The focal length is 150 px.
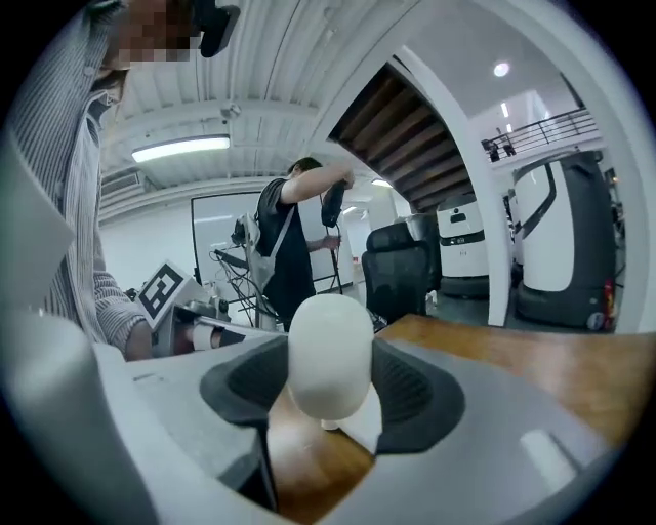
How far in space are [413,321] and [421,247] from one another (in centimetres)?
53.2

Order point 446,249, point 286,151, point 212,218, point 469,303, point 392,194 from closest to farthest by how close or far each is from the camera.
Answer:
point 212,218
point 469,303
point 446,249
point 286,151
point 392,194

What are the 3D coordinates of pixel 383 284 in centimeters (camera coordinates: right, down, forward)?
(38.1, 16.1, 103.9)

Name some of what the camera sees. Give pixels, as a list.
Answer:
- standing person (287,246)
- dish (362,418)

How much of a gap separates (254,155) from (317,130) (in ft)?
3.767

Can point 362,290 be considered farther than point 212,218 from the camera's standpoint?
Yes

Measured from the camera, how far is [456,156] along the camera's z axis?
1.558 meters

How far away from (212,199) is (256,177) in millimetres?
1606

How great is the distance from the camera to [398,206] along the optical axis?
10.192 ft

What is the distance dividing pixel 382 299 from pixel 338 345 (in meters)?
1.052

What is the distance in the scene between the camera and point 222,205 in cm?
107.7

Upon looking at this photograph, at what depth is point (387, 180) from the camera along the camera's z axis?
2423mm

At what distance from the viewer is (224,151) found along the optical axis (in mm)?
1774

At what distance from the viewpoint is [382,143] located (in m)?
1.842

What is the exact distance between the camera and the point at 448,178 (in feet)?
6.412

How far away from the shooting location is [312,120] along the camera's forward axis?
64.12 inches

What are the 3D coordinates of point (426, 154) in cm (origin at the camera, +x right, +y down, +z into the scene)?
(140.3, -154.2, 174.3)

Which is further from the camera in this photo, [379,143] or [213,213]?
[379,143]
